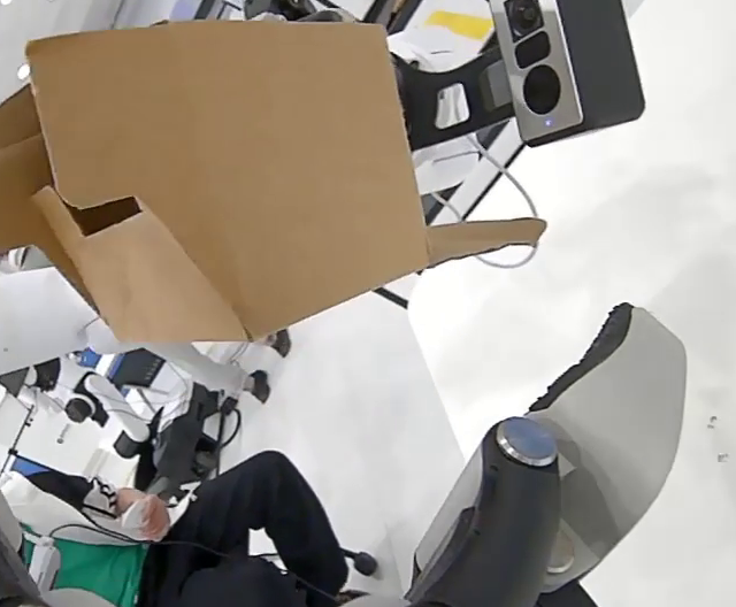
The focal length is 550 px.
- Please tell me the depth of the spot at <266, 177> as seen from the camera.
- 13.7 centimetres
- Which object lies further away from the lens, the spot at <205, 73> or the spot at <245, 497>?
- the spot at <245, 497>
- Is the spot at <245, 560> more remote from the camera than the spot at <703, 38>? Reply YES or NO.
- YES
- the depth at the spot at <692, 252>?
- 40.3 centimetres
- Under 8.5 centimetres from the camera, the spot at <389, 236>? Reply YES or NO.
- NO
- Report the point-to-point distance between the spot at <266, 177> and the spot at <389, 236>.
- 4.9 centimetres
- how far between the spot at <692, 252> and the spot at <245, 560>
- 108.2 centimetres
